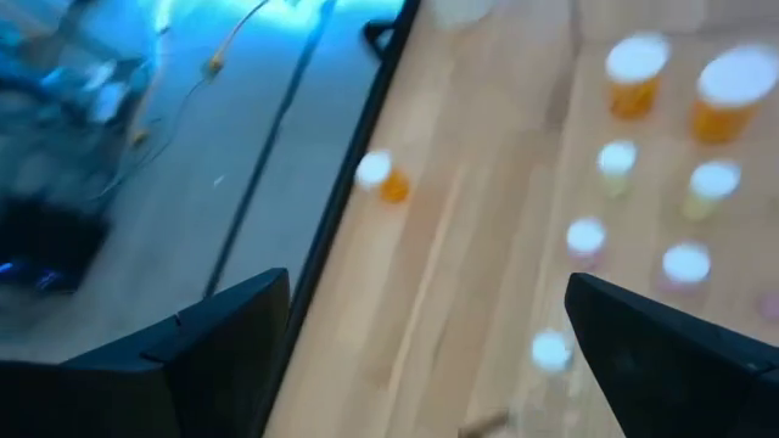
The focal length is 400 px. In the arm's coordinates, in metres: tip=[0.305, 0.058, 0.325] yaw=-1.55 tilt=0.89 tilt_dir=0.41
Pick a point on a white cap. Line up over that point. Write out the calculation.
White cap: at (639, 55)
Spot straight below the gripper: (537, 367)
Offset right in the picture: about 0.125 m
Offset up in the picture: about 0.241 m
Picture right, in the arm's axes = (cos(yaw), sin(yaw)) = (cos(-1.55), sin(-1.55)) = (0.021, -1.000)
Picture up, in the arm's axes = (-sin(yaw), cos(yaw)) = (1.000, 0.021)
Move = offset right * picture right + offset up * picture up = 0.125 * (0.021, -1.000) + 0.241 * (1.000, 0.021) = (0.244, -0.120) m
Goal = tip + move = (0.305, 0.058) + (0.244, -0.120) = (0.549, -0.062) m
Distance to move = sqrt(0.244^2 + (-0.120)^2) = 0.272 m
Lined up before the move (within 0.02 m)? 0.272 >= 0.02, so no
